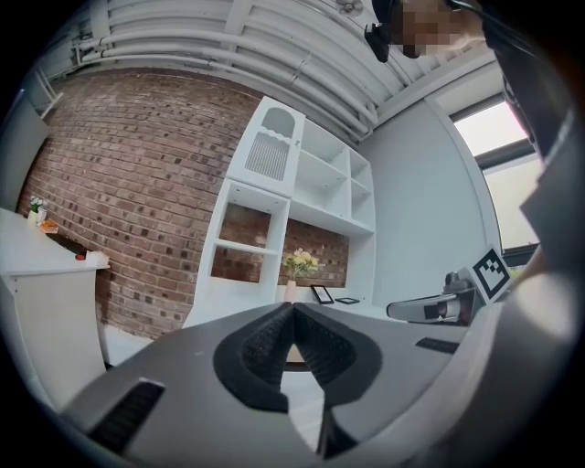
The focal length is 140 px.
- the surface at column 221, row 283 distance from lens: 62.8 cm
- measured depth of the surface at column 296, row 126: 69.2 cm
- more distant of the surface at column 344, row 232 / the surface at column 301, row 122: the surface at column 344, row 232
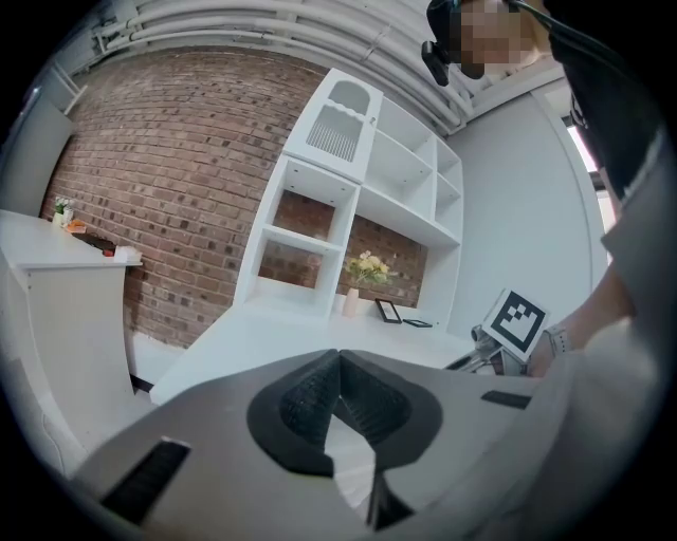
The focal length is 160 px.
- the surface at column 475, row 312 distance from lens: 89.3 cm
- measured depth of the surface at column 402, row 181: 85.2 cm
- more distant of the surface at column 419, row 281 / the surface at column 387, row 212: the surface at column 419, row 281
